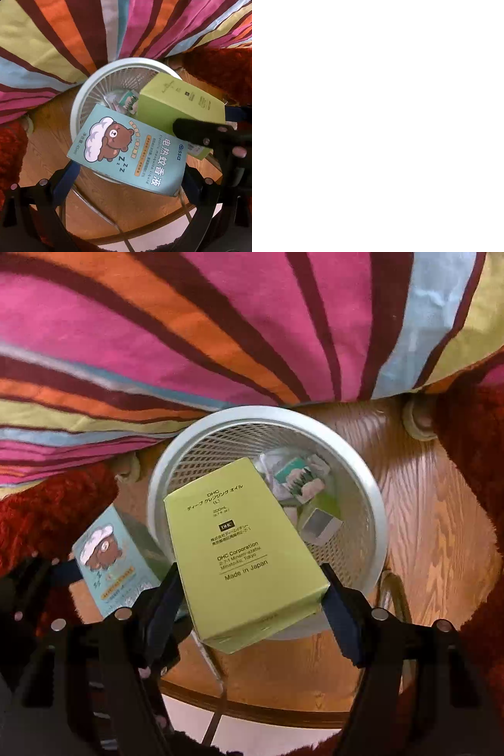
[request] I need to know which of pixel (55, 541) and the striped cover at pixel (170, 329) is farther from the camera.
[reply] The more distant is pixel (55, 541).
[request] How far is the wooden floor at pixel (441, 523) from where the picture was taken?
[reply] 0.349 metres or so.
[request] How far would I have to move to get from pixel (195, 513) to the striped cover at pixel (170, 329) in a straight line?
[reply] I'd say 0.086 metres.
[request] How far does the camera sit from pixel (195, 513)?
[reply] 0.114 metres or so.
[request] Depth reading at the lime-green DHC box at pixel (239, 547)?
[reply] Maybe 0.097 metres.
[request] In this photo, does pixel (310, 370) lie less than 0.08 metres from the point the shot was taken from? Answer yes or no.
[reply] no
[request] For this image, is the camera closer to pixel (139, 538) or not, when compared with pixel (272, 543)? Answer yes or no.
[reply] no
